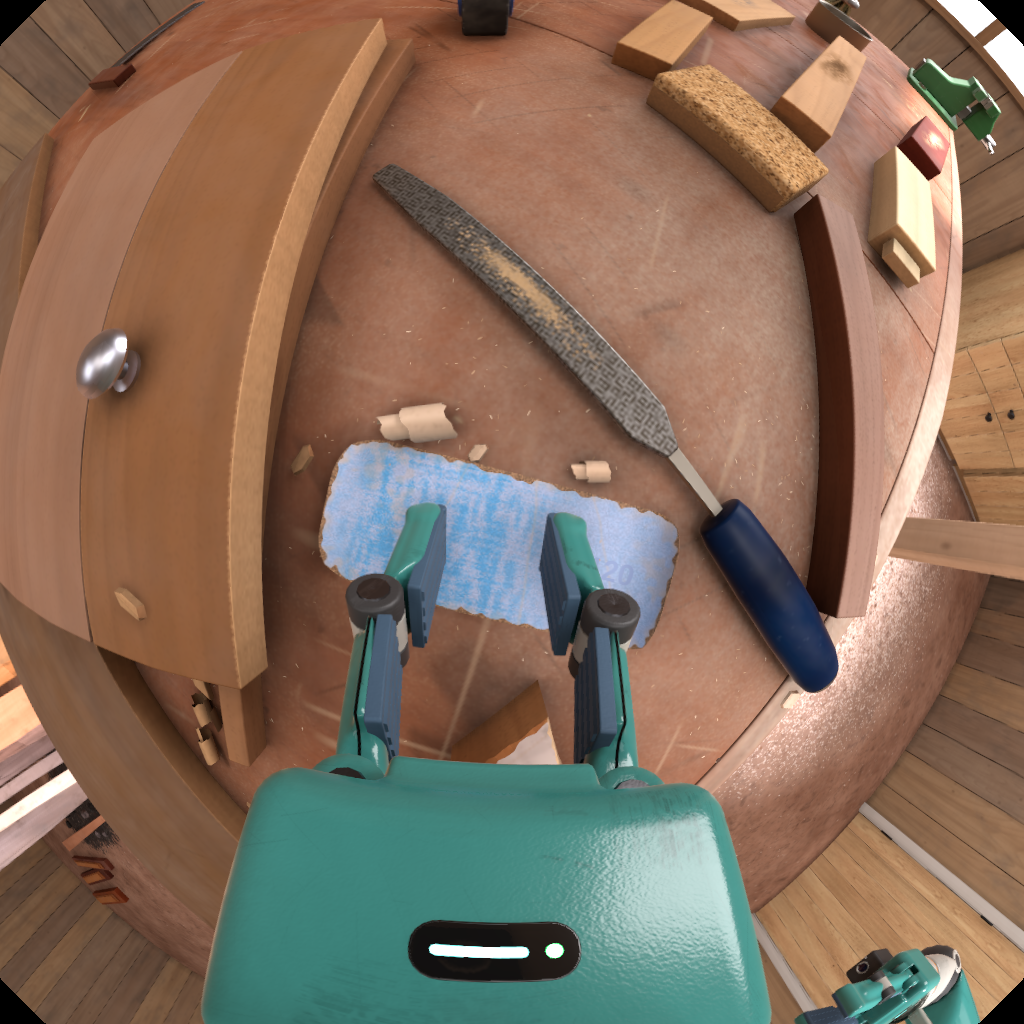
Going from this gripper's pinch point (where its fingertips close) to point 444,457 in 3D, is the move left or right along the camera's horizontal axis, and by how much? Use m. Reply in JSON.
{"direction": "left", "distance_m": 0.022}

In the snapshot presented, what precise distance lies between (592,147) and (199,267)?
0.205m

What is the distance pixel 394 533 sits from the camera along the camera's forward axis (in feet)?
0.554

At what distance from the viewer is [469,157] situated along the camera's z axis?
162 mm

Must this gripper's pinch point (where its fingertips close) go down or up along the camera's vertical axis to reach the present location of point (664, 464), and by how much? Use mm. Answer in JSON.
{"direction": "up", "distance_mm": 37}

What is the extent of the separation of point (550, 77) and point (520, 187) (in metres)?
0.116

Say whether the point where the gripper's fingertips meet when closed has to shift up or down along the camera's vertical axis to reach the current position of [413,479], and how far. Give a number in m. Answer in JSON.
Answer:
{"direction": "up", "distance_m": 0.030}

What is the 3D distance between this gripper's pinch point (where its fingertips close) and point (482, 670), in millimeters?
66

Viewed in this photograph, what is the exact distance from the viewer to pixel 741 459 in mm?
177

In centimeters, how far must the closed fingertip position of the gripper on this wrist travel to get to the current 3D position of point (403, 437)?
6.5

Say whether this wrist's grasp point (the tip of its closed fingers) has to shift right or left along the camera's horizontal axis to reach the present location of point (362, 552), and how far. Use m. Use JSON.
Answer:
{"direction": "left", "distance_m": 0.057}

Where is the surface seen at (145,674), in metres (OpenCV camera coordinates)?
(-0.214, 0.095, 0.164)

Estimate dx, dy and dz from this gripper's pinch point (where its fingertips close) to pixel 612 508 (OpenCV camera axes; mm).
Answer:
(49, -18, 38)

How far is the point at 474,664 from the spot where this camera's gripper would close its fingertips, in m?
0.064

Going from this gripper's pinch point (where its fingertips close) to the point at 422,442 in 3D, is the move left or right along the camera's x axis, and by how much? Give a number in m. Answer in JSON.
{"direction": "left", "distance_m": 0.031}

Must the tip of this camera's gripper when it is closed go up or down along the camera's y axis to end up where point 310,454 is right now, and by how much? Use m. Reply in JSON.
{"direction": "up", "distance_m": 0.041}

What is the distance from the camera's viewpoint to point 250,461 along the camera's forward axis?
5.18 inches

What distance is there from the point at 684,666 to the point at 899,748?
243.8cm

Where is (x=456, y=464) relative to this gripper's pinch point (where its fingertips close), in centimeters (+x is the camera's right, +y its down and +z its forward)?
(-1.7, -3.6, 3.3)

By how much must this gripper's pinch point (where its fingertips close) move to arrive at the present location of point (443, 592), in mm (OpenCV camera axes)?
(-23, 17, 35)
